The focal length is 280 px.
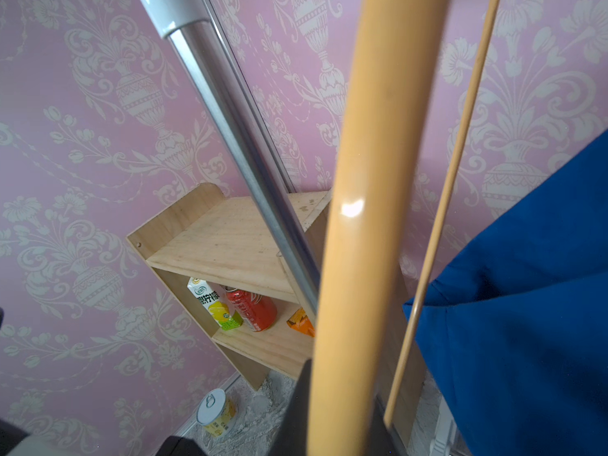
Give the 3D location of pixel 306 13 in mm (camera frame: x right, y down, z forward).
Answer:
(5, -317, 426)

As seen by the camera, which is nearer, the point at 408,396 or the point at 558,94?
the point at 408,396

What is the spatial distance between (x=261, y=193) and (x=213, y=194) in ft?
1.66

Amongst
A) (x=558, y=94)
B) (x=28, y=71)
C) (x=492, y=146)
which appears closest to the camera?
(x=558, y=94)

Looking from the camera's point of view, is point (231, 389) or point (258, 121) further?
point (231, 389)

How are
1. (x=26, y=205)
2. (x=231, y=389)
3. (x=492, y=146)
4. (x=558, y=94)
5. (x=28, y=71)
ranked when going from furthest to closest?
(x=231, y=389), (x=26, y=205), (x=28, y=71), (x=492, y=146), (x=558, y=94)

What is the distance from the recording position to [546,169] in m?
0.28

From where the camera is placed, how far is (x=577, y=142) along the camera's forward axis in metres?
0.25

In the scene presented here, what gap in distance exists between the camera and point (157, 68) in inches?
24.23

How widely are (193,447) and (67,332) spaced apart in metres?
0.64

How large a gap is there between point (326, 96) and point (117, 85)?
0.43 meters

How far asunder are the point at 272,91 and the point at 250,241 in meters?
0.36

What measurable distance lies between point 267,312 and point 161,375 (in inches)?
15.66

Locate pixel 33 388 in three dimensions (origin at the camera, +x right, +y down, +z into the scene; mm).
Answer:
(-542, 301, 621)

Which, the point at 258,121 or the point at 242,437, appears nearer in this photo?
the point at 242,437

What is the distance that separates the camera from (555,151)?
0.27 m

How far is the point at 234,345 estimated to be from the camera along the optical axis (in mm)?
591

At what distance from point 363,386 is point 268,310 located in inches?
21.54

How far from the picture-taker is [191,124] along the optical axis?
675 millimetres

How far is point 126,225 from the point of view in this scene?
648mm

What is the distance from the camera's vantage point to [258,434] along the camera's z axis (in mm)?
648

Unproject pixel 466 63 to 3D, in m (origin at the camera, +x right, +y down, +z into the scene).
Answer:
(0.183, -0.173, 0.288)

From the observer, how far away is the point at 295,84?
54.7cm
